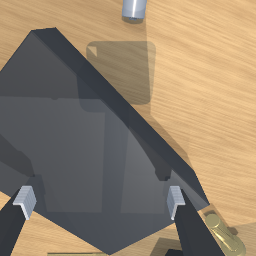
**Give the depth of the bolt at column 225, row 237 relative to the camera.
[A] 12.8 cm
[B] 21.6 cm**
B

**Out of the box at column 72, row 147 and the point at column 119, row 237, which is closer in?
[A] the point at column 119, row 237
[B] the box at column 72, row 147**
B

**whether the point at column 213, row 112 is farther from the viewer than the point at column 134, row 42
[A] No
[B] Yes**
B

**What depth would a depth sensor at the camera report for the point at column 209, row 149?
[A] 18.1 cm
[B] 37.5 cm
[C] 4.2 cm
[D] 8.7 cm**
A

